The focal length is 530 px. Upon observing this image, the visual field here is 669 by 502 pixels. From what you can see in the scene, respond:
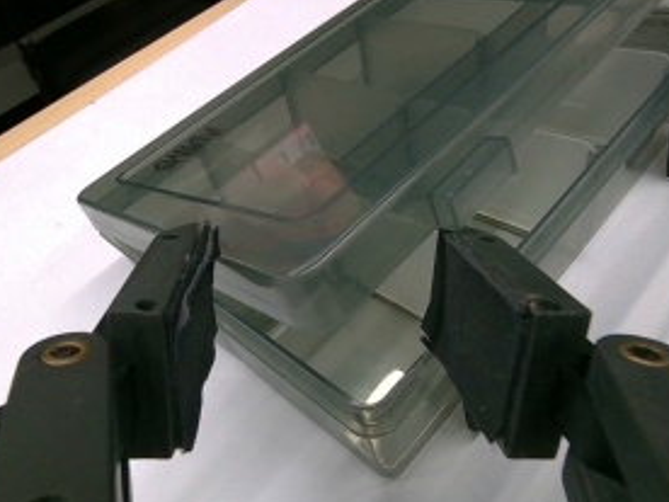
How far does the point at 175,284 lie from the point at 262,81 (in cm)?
15.4

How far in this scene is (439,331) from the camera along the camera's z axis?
0.325ft

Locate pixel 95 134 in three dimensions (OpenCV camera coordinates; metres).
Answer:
(-0.148, -0.072, 0.315)

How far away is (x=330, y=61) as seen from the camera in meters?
0.230

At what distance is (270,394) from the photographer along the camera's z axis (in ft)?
0.529

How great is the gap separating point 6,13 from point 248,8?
2.603 feet

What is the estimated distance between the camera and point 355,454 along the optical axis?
0.465 ft

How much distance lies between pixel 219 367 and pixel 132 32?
1.137 meters

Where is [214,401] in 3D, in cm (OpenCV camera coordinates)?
(-3.8, 4.8, 16.3)

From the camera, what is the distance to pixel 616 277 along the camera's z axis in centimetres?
16.8

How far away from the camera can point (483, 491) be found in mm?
131

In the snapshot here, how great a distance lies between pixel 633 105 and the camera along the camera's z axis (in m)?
0.176

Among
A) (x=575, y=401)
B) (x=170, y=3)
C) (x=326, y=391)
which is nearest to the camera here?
(x=575, y=401)

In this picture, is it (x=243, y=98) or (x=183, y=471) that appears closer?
(x=183, y=471)

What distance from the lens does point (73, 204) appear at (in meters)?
0.264

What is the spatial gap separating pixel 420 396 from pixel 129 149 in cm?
23.9

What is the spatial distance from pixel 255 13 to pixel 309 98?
218 mm

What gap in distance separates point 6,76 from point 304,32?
1418 millimetres

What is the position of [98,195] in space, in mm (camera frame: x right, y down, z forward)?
(-86, -20, 185)

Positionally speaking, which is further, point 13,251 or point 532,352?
point 13,251

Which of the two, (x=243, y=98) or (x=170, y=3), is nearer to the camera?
(x=243, y=98)

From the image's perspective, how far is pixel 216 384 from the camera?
168 mm

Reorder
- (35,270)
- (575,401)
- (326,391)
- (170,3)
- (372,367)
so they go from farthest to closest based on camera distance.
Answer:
(170,3), (35,270), (372,367), (326,391), (575,401)
